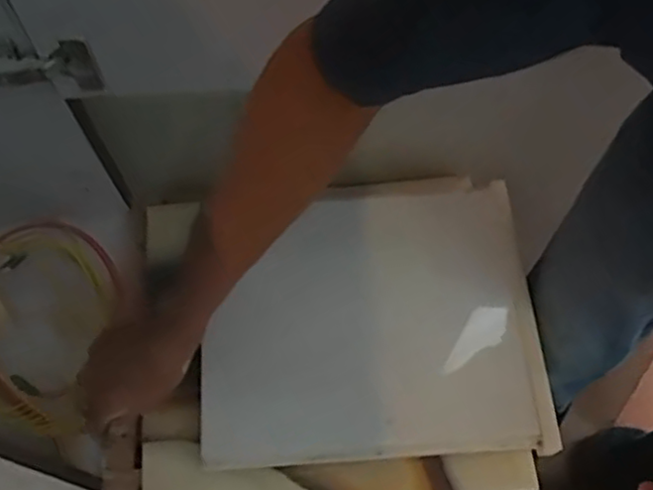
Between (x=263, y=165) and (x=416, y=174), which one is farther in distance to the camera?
(x=416, y=174)

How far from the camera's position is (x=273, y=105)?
0.420 meters

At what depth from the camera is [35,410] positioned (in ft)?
2.149

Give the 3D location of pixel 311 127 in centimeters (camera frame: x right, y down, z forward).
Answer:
(-1.0, -7.6, 43.6)

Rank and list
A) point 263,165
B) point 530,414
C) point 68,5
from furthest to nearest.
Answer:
point 530,414 > point 68,5 > point 263,165

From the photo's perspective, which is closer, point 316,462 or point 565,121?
point 316,462

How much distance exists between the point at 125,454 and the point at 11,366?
0.143m

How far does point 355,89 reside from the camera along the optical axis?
355 mm

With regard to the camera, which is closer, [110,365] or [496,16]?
[496,16]

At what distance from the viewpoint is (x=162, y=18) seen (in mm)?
659

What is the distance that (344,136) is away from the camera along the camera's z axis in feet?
1.472

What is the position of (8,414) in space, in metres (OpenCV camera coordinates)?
(-0.306, 0.163, 0.633)

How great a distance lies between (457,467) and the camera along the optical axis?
0.651m

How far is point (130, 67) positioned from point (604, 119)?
1.658 feet

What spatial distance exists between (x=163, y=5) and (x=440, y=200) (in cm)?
35.6

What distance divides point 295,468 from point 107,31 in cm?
45.5

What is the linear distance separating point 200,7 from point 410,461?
19.46 inches

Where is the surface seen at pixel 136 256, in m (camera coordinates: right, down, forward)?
(-0.220, 0.013, 0.770)

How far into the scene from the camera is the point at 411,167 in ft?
2.532

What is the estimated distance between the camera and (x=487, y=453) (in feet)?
2.136

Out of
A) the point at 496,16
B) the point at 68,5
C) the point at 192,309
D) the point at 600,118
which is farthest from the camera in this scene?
the point at 600,118

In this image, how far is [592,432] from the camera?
3.841ft

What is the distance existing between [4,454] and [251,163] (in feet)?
0.845
